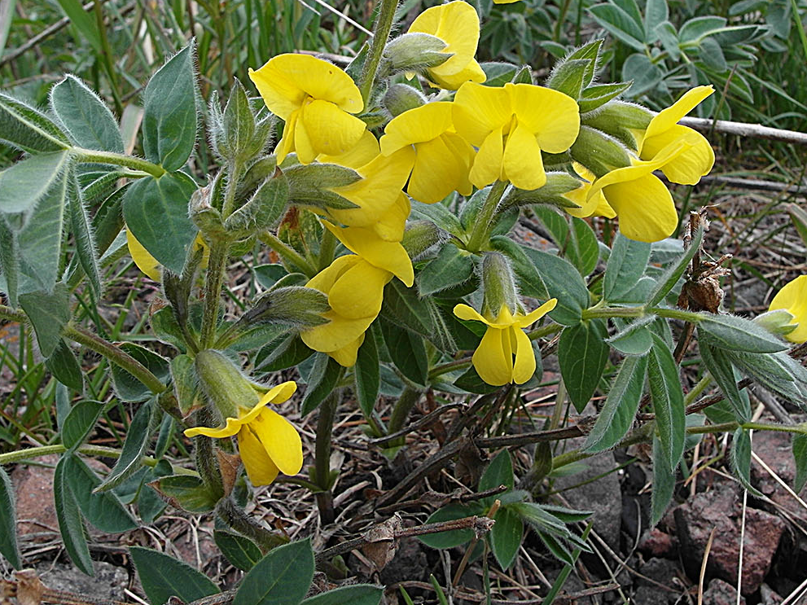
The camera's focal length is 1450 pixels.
What's the length of the vector from the stone seen at (726, 537) to the green stem seen at (379, 38)? Reply in plain English. Answer: My estimate is 6.3 inches.
I need to know which is nearer the camera, the stone seen at (726, 537) or the green stem seen at (379, 38). Reply in plain English. Answer: Closer: the green stem
Estimate how far from the lens the spot at pixel (782, 532) is. Reply in plain English. Answer: The spot at pixel (782, 532) sits about 14.2 inches away.
What distance separates the spot at pixel (309, 256) from the camera? Reply in plain English. Answer: Roughly 12.0 inches from the viewpoint.
